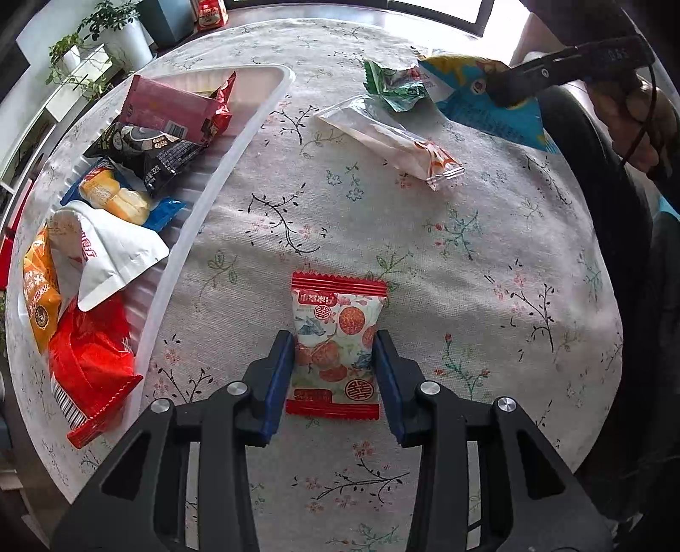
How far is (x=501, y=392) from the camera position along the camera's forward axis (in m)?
0.112

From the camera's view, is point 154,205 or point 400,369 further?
point 154,205

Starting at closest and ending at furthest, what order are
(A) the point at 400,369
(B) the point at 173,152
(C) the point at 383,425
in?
(A) the point at 400,369 < (C) the point at 383,425 < (B) the point at 173,152

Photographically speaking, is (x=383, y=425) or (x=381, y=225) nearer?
(x=383, y=425)

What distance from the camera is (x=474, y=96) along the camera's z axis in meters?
0.103

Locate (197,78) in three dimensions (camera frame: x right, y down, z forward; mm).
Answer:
(-119, -173, 163)

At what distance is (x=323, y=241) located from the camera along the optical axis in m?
0.139

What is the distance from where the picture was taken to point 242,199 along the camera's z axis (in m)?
0.151

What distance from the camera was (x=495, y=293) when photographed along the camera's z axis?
0.422 feet

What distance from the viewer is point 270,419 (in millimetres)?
69

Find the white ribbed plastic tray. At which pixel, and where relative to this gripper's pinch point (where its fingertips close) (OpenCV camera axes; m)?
(238, 153), offset (-0.051, -0.100, -0.003)

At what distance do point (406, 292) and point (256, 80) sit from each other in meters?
0.191

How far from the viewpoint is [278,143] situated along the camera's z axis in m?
0.163

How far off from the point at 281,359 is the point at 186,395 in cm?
7.5

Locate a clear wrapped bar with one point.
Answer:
(391, 140)

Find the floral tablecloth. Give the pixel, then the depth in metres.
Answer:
[489, 238], 0.139 metres

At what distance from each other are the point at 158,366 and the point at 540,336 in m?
0.227

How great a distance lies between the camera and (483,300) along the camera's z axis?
12.7 centimetres

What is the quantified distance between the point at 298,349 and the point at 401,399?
0.172 feet

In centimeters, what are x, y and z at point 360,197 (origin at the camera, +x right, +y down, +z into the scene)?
(1.7, -4.4, 14.9)
